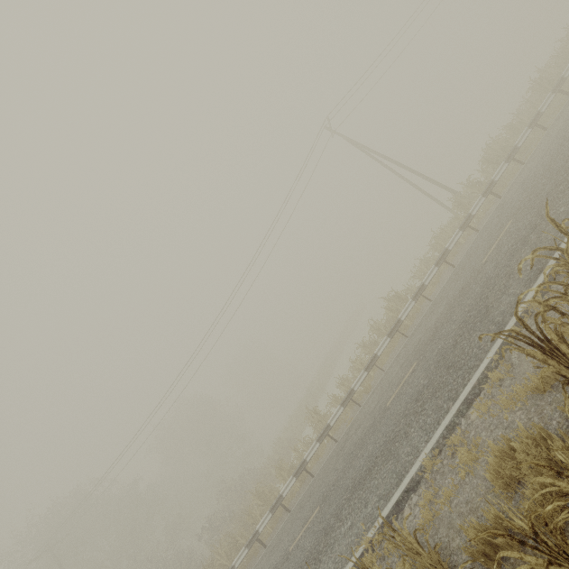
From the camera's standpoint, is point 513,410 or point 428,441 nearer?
point 513,410

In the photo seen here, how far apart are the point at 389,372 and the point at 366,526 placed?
6.60 m

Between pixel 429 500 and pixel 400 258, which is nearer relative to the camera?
pixel 429 500

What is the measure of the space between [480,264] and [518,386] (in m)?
6.26

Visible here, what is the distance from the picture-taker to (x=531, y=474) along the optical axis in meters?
3.54

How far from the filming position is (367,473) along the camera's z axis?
7921mm

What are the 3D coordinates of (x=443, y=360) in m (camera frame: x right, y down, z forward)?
(4.39, 2.10, 7.97)

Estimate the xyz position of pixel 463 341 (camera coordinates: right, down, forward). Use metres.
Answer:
(4.71, 1.50, 7.56)

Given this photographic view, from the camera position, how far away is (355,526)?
22.5ft

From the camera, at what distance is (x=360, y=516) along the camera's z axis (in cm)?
693

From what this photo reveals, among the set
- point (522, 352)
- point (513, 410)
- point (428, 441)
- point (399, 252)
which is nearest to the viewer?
point (522, 352)

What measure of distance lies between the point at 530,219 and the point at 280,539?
1454 centimetres

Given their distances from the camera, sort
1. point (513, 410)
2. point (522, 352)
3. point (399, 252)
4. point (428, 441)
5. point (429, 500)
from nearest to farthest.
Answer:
point (522, 352) < point (513, 410) < point (429, 500) < point (428, 441) < point (399, 252)

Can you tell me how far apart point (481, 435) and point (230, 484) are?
3141cm

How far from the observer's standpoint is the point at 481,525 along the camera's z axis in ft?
12.1

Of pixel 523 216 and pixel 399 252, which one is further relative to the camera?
pixel 399 252

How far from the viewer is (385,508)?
20.5ft

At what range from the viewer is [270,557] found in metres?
11.3

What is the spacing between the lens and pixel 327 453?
1439cm

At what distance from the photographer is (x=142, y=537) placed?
30256 mm
